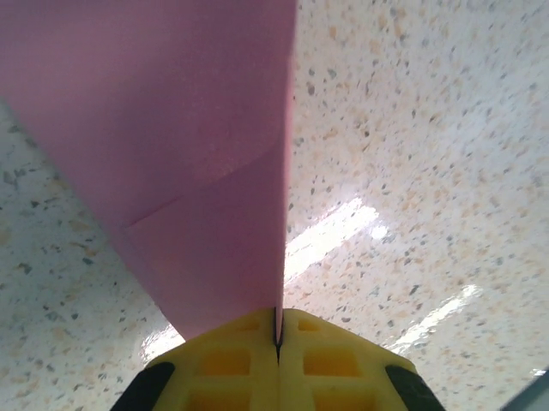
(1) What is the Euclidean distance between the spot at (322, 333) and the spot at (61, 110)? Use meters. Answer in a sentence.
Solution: The actual distance between the spot at (322, 333) and the spot at (61, 110) is close to 0.094m.
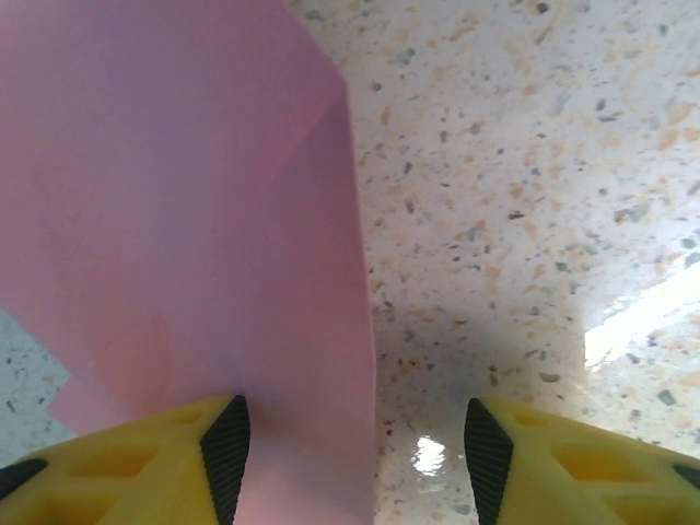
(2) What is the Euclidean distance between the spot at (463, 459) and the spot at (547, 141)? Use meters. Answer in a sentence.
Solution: The actual distance between the spot at (463, 459) and the spot at (547, 141) is close to 0.074m.
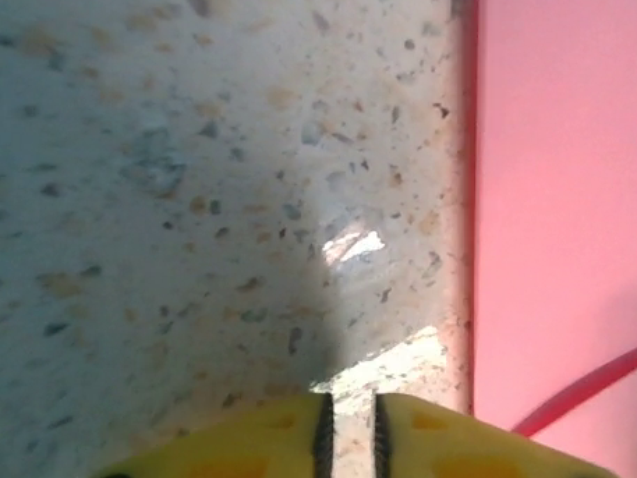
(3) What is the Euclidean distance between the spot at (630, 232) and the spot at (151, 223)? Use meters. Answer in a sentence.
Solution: The actual distance between the spot at (630, 232) and the spot at (151, 223) is close to 0.101m.
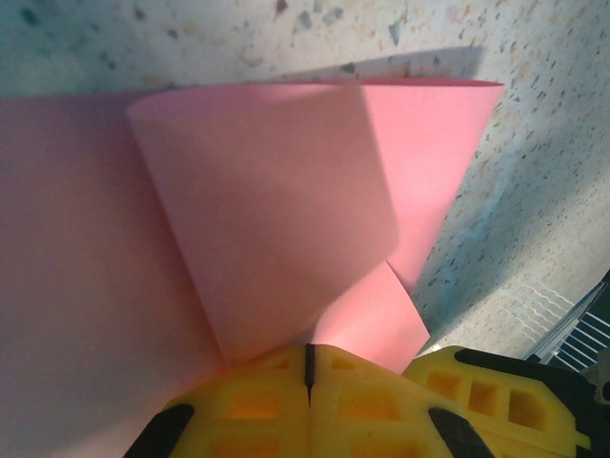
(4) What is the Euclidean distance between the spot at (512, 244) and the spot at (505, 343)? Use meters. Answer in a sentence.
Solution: The actual distance between the spot at (512, 244) and the spot at (505, 343) is close to 0.164m.
